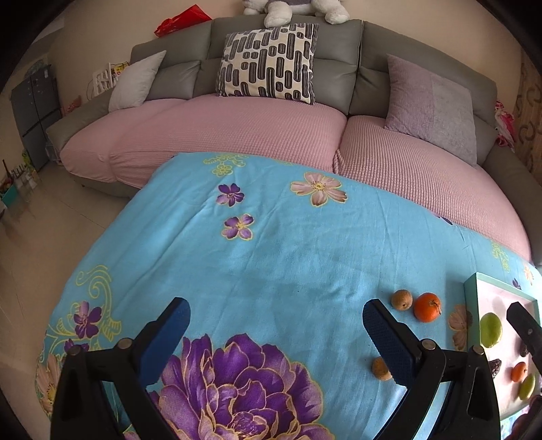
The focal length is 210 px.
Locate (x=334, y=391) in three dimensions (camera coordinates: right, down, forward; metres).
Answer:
(0.055, 0.140, 0.147)

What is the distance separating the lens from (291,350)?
17.4cm

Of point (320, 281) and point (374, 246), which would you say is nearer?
point (320, 281)

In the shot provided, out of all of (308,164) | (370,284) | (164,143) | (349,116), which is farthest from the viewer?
(349,116)

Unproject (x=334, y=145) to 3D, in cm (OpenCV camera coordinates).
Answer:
(15.8, -25.0, 49.9)

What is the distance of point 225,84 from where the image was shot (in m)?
0.615

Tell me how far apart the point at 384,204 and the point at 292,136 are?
274mm

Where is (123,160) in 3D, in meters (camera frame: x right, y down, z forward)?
(-0.507, -0.262, 0.526)

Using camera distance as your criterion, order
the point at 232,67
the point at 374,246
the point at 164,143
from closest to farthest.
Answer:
the point at 374,246 → the point at 164,143 → the point at 232,67

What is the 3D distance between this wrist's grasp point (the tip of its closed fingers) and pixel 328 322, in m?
0.096

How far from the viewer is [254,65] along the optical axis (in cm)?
55.8

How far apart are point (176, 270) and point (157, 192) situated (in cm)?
15.8

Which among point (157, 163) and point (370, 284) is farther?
point (157, 163)

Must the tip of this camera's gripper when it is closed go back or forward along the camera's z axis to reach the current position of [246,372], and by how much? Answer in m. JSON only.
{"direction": "forward", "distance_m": 0.027}

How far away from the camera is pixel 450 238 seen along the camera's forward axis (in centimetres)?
26.4

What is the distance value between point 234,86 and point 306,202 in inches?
25.10

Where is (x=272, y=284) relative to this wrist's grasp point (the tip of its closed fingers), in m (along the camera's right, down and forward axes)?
(-0.002, 0.014, 0.086)

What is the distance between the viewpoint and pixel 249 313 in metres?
0.195

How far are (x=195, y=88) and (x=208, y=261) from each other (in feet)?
3.468

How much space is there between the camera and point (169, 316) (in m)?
0.083

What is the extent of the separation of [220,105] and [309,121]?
30.9 cm

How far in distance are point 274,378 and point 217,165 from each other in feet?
1.085

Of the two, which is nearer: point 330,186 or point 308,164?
point 330,186

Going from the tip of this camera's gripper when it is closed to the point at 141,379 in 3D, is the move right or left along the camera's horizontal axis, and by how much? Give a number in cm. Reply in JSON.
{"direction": "left", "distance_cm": 4.9}

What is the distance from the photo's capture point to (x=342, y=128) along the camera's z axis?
623 mm

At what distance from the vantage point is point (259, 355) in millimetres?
169

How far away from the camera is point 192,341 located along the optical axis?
170mm
